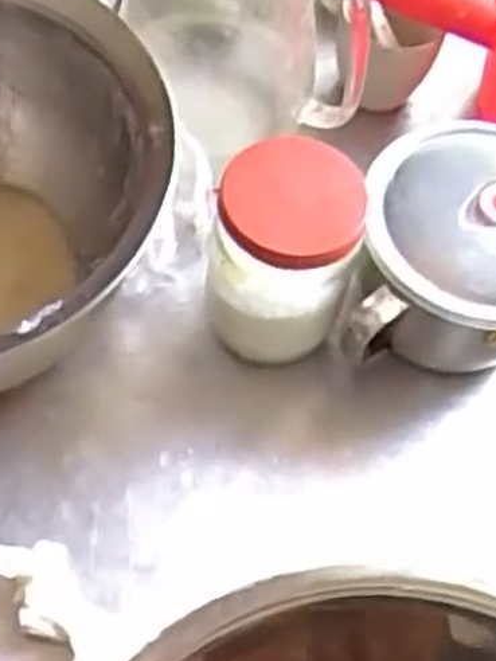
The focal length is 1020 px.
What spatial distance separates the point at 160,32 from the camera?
29.07 inches

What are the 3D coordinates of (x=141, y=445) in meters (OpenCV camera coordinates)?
(-0.066, 0.071, 0.629)

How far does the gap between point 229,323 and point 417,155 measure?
0.16 meters

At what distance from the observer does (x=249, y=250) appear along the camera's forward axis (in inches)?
21.92

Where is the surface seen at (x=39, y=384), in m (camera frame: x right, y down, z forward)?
(-0.130, 0.034, 0.635)

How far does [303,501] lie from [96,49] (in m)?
0.30

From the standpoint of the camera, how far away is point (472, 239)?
23.35 inches

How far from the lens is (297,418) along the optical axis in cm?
67.1

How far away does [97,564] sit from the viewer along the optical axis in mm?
583

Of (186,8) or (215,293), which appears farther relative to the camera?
(186,8)

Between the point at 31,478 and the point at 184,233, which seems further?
the point at 184,233

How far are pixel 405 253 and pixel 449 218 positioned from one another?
3.5 cm

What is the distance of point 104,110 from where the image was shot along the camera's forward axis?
0.66m

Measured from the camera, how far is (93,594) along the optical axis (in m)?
0.58

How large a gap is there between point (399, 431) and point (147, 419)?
0.537 feet

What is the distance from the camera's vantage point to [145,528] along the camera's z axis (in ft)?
1.96

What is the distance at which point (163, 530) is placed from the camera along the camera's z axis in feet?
1.97

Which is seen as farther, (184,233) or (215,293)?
(184,233)

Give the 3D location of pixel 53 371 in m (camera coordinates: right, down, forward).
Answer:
(-0.122, 0.026, 0.634)

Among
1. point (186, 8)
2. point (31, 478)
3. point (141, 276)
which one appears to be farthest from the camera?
point (186, 8)

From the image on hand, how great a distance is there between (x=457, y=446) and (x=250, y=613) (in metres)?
0.26

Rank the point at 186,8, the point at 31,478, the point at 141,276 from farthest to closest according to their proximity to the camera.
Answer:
the point at 186,8, the point at 141,276, the point at 31,478

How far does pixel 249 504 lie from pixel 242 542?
0.077 ft
